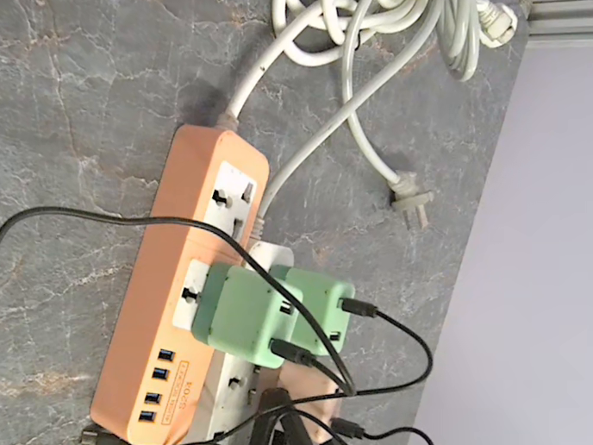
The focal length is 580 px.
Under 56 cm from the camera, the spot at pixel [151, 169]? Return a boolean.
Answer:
true
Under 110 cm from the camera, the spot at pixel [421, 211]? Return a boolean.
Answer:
true
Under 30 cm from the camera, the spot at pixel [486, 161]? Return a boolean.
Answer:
false
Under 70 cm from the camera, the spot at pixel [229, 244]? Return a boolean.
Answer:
true
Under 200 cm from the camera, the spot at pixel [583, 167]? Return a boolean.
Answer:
true
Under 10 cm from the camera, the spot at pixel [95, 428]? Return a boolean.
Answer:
false
